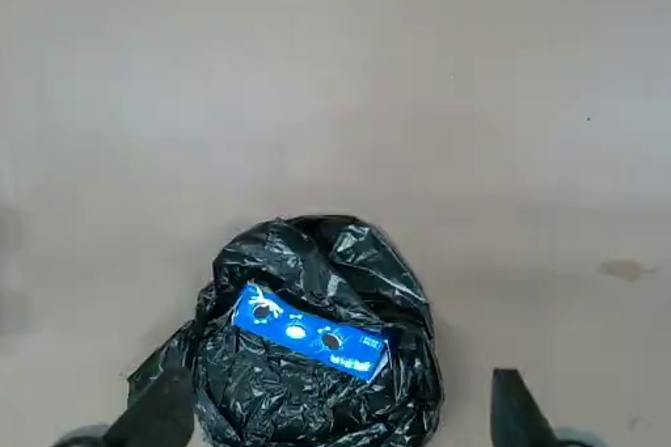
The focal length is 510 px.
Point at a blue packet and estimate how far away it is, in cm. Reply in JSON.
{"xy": [350, 349], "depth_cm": 58.3}
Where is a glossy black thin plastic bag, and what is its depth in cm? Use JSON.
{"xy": [324, 443], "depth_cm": 64.3}
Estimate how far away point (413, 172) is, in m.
0.622
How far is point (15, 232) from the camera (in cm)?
63.7
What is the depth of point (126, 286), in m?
0.644
